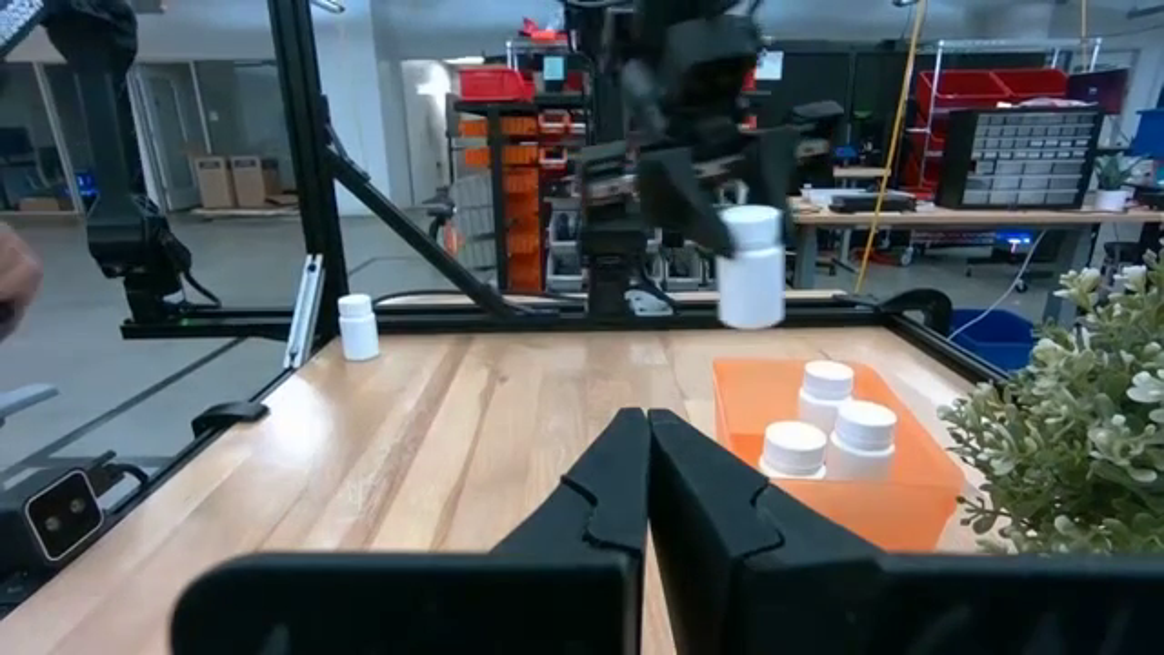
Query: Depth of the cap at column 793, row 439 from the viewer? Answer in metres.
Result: Approximately 0.345 m.
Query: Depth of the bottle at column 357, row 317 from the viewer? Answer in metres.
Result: Approximately 0.644 m.
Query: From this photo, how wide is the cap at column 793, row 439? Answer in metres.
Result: Approximately 0.035 m.
